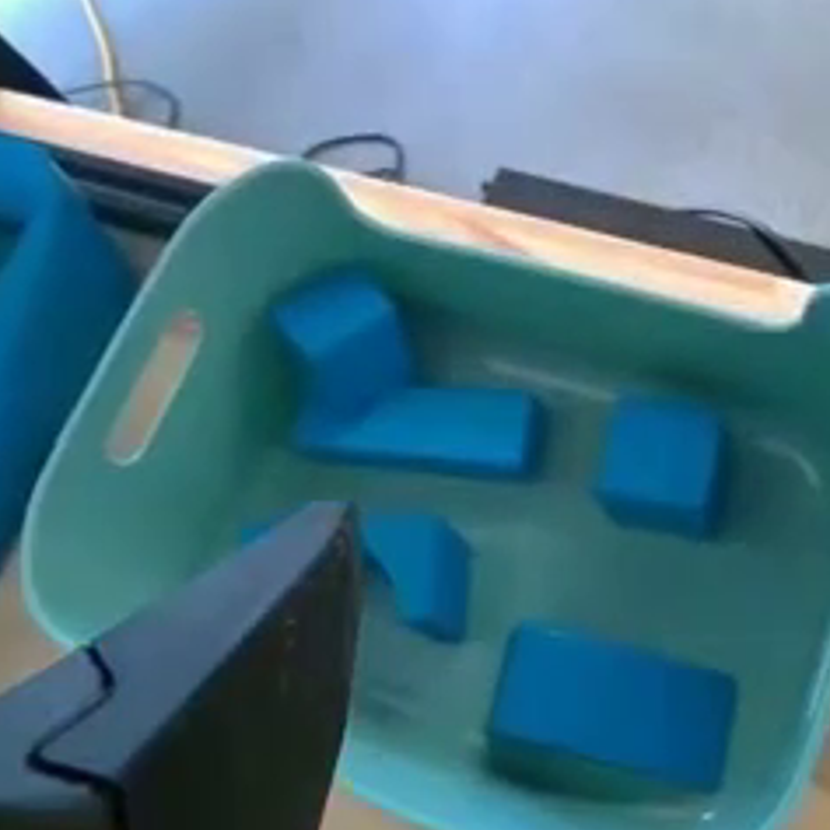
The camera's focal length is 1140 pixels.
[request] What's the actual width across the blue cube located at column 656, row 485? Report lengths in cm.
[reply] 3.3 cm
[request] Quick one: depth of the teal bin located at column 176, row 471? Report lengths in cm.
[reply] 33.8 cm
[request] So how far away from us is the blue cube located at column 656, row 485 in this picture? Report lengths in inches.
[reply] 12.2 in
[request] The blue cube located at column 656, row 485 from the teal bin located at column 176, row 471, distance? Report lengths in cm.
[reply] 14.3 cm
